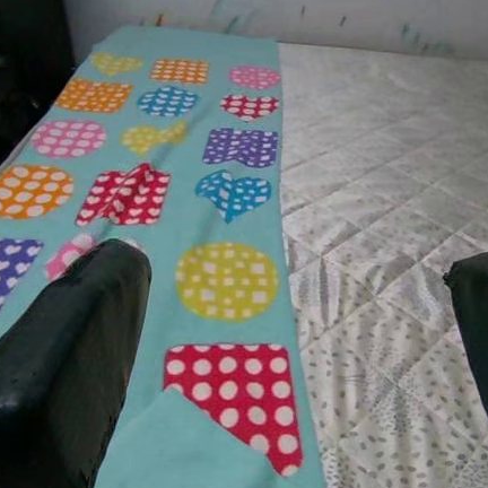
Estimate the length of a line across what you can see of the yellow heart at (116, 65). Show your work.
True span ≈ 10.6 cm
Endpoints: (92, 61), (136, 69)
Span in pixels = √((136 - 92)² + (69 - 61)²) = 45 px
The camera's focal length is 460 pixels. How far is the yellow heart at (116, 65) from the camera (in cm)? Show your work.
Distance from the camera = focal length · true span / span in pixels = 460 · 10.6 / 45 = 108.4 cm
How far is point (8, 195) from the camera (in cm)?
68.8
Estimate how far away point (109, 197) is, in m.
0.709
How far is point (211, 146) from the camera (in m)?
0.846
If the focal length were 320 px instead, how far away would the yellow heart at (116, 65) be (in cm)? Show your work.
Distance from the camera = focal length · true span / span in pixels = 320 · 10.6 / 45 = 75.4 cm
